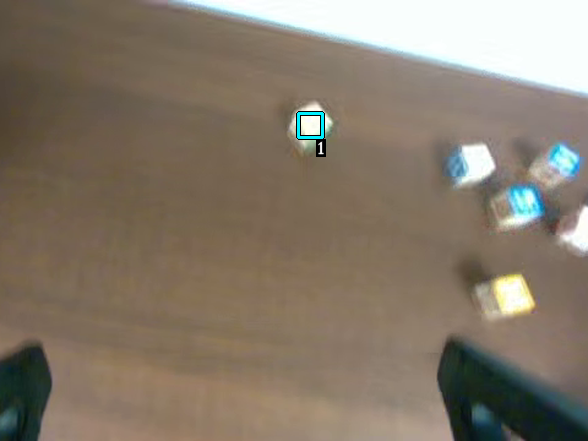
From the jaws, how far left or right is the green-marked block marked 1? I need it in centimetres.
right by 6.5
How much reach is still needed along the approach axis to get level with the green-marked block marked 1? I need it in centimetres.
34.5
